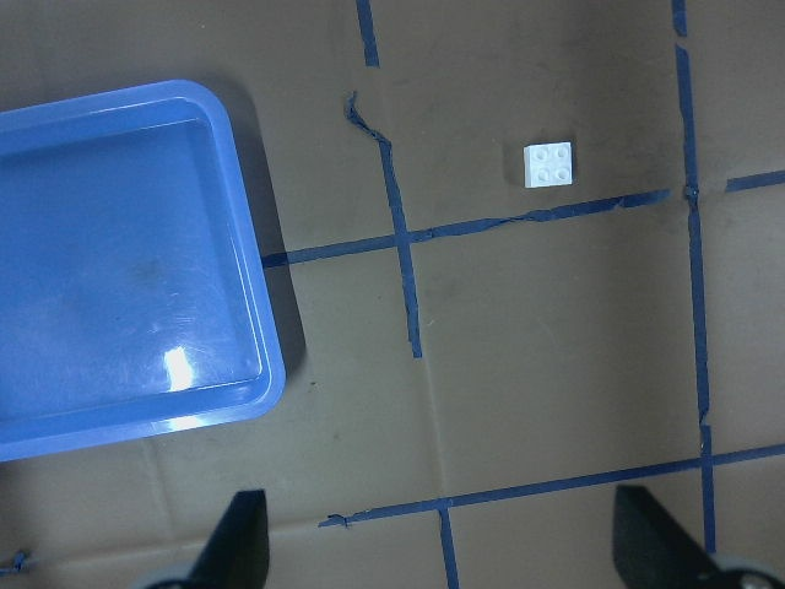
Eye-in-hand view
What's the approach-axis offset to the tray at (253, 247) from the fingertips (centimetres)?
28.0

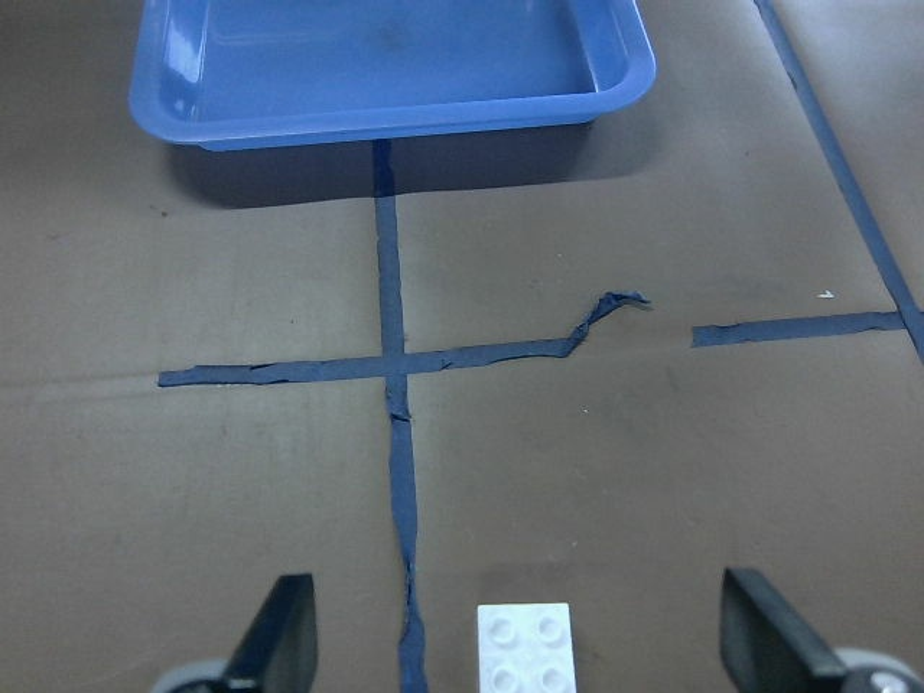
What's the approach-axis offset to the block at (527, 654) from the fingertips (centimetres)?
5.7

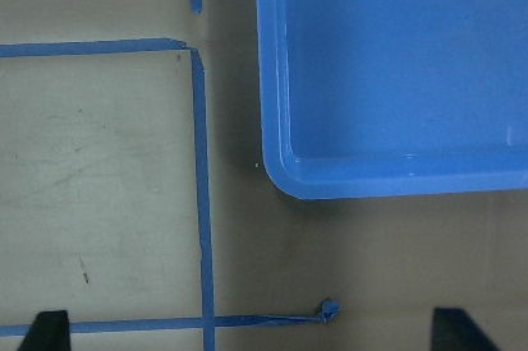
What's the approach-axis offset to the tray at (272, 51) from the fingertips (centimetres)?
28.8

